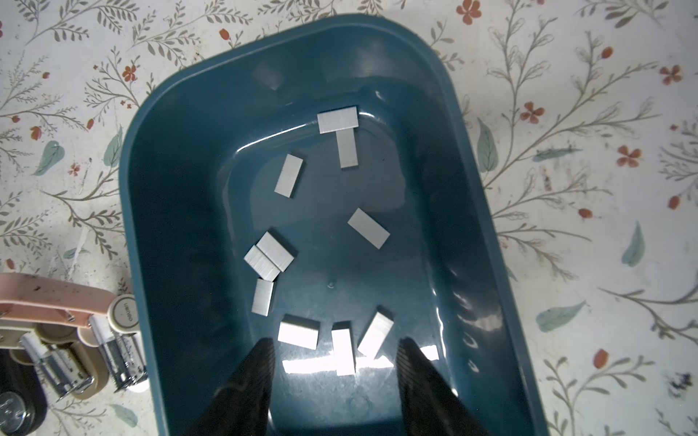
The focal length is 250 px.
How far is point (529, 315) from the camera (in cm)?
15.6
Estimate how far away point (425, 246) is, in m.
0.160
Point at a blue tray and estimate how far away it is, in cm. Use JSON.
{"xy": [216, 128], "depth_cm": 15.3}
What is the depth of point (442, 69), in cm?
10.5
